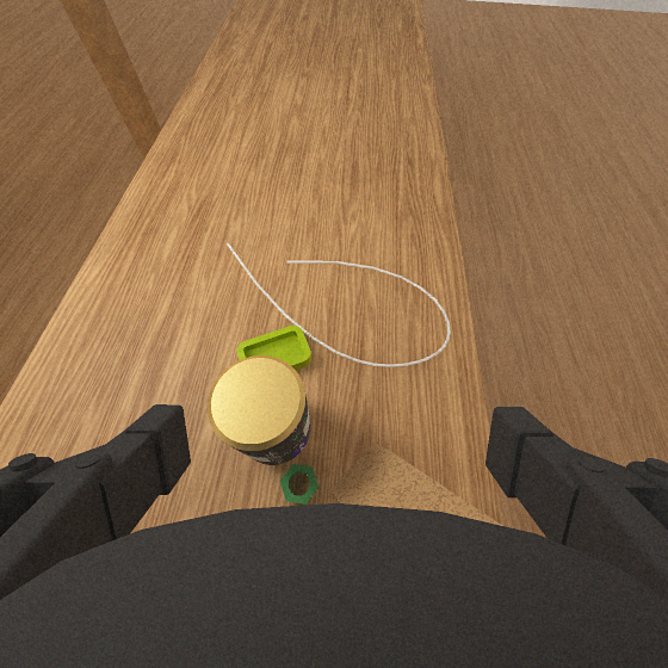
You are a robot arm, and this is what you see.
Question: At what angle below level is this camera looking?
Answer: approx. 62°

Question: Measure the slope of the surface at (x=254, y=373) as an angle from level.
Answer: approx. 0°

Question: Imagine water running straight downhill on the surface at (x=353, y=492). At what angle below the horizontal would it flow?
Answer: approx. 45°

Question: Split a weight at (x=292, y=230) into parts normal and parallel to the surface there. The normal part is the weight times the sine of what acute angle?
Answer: approx. 90°

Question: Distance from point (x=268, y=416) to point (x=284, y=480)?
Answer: approx. 100 millimetres

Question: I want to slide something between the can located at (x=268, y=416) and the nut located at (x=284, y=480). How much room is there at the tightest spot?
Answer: approx. 6 millimetres

